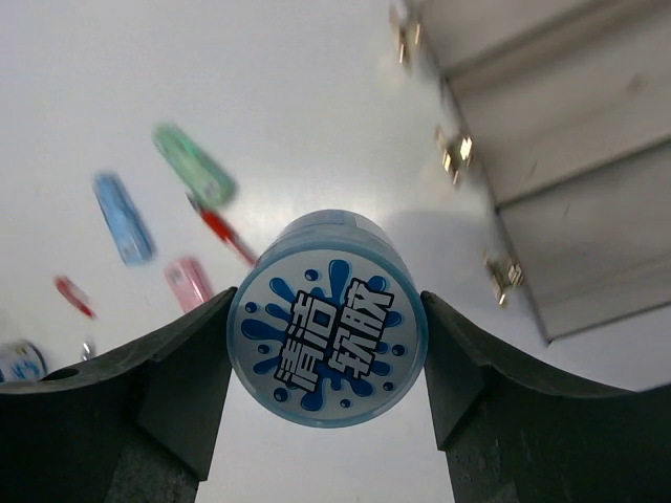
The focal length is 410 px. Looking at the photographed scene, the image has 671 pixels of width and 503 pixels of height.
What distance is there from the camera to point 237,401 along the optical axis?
13.65 inches

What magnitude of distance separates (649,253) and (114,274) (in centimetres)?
41.8

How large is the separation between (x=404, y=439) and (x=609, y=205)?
219 millimetres

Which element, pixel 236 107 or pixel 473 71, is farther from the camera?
pixel 236 107

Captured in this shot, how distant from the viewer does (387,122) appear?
295 millimetres

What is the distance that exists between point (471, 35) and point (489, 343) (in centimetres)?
25.2

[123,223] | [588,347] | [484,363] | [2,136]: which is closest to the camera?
[484,363]

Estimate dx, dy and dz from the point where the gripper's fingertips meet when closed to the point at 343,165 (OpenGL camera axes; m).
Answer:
(0.005, 0.081, -0.157)

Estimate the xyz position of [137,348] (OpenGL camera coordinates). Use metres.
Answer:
(-0.047, -0.023, -0.092)

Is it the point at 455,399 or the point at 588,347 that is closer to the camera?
the point at 455,399

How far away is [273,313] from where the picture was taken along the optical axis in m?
0.124

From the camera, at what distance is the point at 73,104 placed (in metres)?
0.367

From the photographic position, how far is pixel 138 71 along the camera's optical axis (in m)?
0.347

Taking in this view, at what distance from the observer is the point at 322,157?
310mm

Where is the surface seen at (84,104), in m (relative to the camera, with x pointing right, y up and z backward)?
(-0.233, 0.129, -0.364)

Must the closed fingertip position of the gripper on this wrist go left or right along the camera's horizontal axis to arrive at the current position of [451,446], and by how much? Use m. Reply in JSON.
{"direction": "right", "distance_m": 0.032}

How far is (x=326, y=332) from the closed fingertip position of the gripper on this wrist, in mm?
24

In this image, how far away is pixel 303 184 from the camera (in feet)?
1.037

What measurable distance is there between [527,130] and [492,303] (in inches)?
4.69

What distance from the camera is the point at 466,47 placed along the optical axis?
0.278 meters

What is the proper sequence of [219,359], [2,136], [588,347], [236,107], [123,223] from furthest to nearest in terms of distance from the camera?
[2,136] > [123,223] > [236,107] > [588,347] > [219,359]

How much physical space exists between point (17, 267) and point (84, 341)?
4.09 inches

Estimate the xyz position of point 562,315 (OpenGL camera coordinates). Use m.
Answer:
(0.146, -0.045, -0.274)

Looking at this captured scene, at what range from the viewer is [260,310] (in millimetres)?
124

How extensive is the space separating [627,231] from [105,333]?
1.410 feet

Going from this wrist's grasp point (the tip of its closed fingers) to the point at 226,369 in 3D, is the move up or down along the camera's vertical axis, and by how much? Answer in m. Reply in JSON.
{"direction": "down", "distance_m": 0.019}

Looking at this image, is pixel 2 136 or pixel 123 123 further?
pixel 2 136
